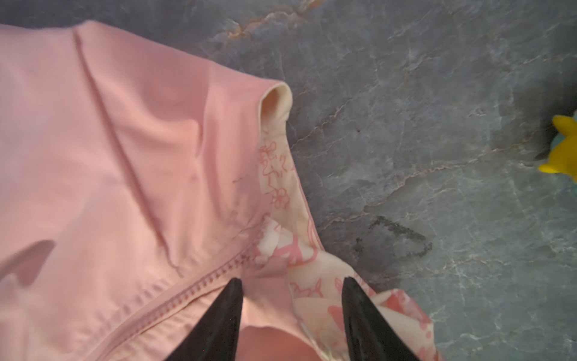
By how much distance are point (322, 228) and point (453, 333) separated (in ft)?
0.37

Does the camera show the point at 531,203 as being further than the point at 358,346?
Yes

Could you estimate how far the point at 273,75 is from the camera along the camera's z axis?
0.12m

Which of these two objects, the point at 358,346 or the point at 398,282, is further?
the point at 398,282

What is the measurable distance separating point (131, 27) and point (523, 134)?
24.2 centimetres

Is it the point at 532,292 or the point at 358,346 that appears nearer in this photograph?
the point at 358,346

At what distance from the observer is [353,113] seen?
0.404ft

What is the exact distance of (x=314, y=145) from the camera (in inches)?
5.06

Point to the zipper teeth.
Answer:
(200, 287)

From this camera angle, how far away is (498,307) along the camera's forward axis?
13.4 centimetres

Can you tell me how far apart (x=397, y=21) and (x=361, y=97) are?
4.1cm

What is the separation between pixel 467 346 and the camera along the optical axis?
0.14 m

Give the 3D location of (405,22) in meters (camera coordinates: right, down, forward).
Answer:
(0.064, -0.079, 0.113)

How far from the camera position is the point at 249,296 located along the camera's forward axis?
0.10 meters

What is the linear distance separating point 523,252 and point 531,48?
0.367 feet

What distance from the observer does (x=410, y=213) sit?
5.09 inches

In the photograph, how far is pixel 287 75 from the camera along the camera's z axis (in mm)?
123

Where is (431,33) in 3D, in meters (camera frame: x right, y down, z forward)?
(0.078, -0.073, 0.113)
